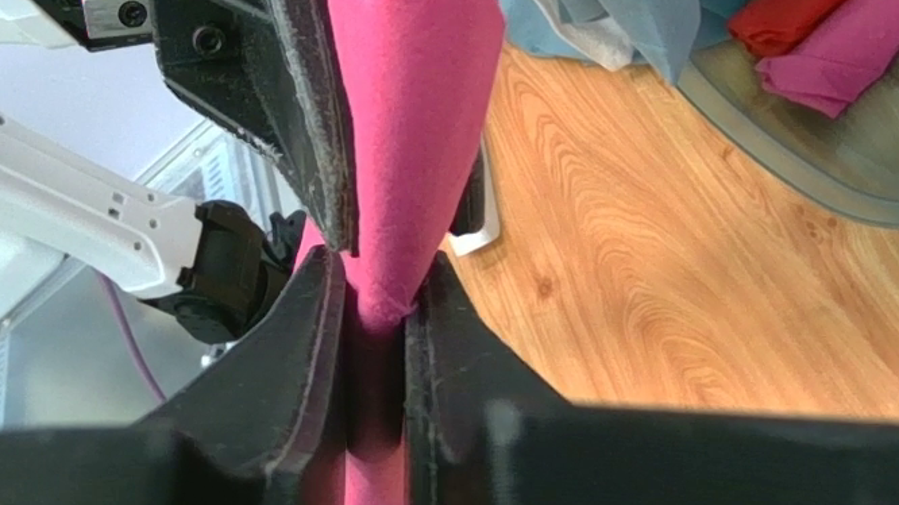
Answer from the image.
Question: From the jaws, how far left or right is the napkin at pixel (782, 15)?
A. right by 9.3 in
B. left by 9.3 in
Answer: A

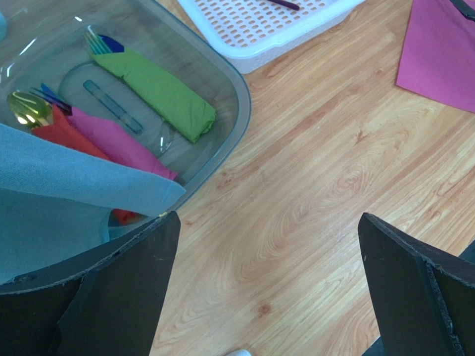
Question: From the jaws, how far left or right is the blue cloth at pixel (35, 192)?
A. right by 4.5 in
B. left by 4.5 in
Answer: B

